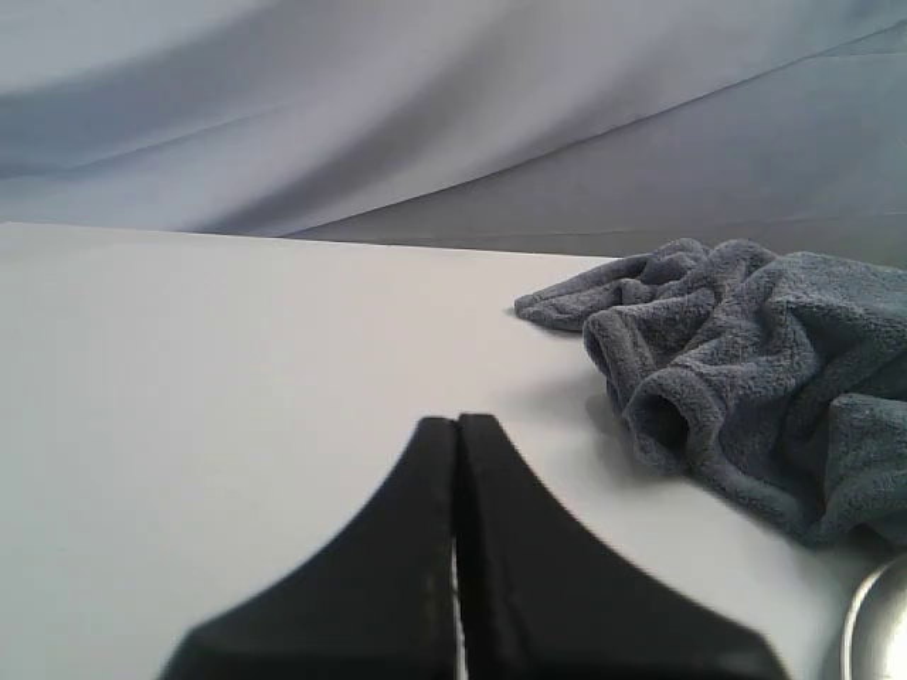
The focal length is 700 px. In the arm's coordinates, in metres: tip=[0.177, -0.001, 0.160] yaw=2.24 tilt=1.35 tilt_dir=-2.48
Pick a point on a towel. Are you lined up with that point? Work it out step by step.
Towel: at (750, 376)
Spot straight below the gripper: below the picture
Offset right in the picture: about 0.153 m
Offset up in the picture: about 0.192 m
Picture right, in the arm's axes = (cos(yaw), sin(yaw)) = (cos(2.24), sin(2.24)) = (-0.620, 0.784)
Picture up, in the arm's axes = (-sin(yaw), cos(yaw)) = (-0.784, -0.620)
Move = offset right * picture right + offset up * picture up = 0.153 * (-0.620, 0.784) + 0.192 * (-0.784, -0.620) = (-0.245, 0.001) m
Goal = tip + move = (0.177, -0.001) + (-0.245, 0.001) = (-0.068, 0.000) m
Length of the move = sqrt((-0.245)^2 + 0.001^2) = 0.245 m
Lined up (within 0.02 m)? 0.245 >= 0.02, so no
